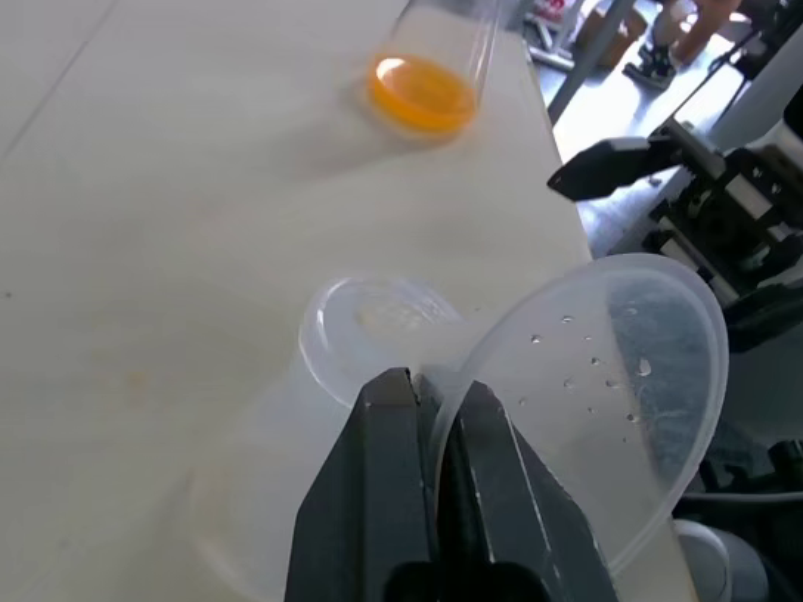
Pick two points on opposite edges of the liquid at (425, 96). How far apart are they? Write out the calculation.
Physical size ≈ 8.7 cm
Endpoints: (372, 67), (469, 121)
Apparent size = √((469 − 372)² + (121 − 67)²) = 111 px
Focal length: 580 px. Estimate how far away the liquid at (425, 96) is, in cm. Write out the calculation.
Depth = focal length × physical size ÷ apparent size = 580 × 8.7 ÷ 111 = 45.5 cm
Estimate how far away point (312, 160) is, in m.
0.387
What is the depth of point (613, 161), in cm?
24.4
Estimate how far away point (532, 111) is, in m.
0.502
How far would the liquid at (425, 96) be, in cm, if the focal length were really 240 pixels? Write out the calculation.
Depth = focal length × physical size ÷ apparent size = 240 × 8.7 ÷ 111 = 18.8 cm
